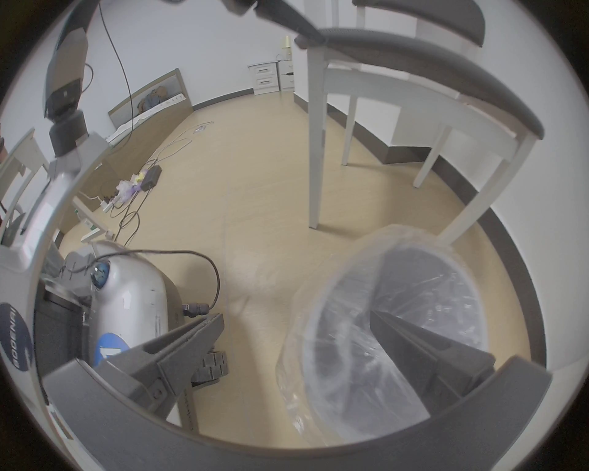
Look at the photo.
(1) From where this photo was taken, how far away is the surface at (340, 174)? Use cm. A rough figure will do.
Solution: 62 cm
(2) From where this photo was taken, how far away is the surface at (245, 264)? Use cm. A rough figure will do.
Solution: 43 cm
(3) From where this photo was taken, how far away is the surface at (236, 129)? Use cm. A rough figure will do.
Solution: 102 cm
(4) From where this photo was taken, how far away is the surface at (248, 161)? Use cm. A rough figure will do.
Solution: 73 cm
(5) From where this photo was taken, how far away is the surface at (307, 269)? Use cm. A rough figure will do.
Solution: 41 cm
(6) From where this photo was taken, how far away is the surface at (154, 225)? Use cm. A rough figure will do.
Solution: 56 cm
